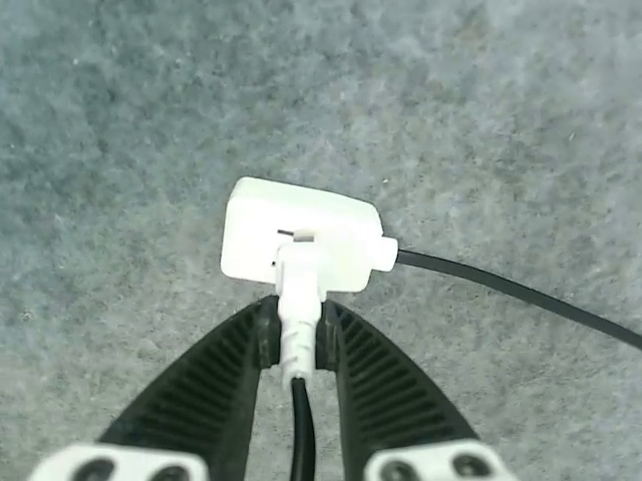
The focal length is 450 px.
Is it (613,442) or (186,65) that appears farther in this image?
(613,442)

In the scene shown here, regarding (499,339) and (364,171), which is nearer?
(364,171)

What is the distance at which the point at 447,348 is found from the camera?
0.611 feet

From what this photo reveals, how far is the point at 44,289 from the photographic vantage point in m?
0.174

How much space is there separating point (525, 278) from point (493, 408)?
0.067 m

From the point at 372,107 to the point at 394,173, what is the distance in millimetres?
23

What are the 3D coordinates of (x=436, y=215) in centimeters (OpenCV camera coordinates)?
(3.7, -0.9, 16.0)

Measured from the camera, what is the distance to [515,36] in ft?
0.440

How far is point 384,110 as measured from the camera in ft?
0.472

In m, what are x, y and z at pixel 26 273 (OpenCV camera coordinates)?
(-0.115, 0.012, 0.171)

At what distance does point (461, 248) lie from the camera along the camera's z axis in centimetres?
16.6

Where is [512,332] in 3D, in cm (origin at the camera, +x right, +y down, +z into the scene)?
(7.3, 3.7, 18.3)

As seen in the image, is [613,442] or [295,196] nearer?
[295,196]

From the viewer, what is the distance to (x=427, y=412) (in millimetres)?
88

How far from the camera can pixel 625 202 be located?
0.158 m

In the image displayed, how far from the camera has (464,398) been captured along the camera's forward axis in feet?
0.651

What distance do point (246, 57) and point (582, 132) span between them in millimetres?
109

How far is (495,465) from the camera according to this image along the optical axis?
0.074 m

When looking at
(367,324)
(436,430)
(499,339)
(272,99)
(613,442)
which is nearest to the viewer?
(436,430)

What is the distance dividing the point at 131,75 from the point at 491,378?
7.00 inches

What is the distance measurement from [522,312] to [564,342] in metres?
0.025

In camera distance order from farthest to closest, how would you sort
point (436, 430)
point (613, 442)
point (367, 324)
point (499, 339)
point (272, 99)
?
1. point (613, 442)
2. point (499, 339)
3. point (272, 99)
4. point (367, 324)
5. point (436, 430)

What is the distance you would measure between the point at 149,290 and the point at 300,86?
96mm
